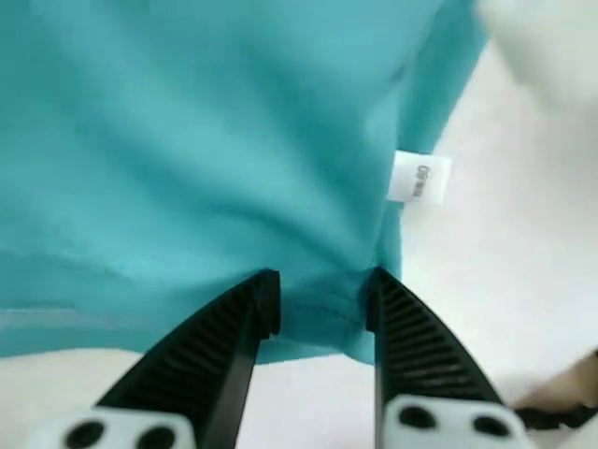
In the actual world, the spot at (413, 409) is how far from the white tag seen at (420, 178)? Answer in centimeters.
around 6.8cm
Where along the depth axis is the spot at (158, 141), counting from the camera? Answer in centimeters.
around 11.3cm
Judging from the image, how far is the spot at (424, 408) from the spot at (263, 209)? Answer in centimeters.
around 6.8cm
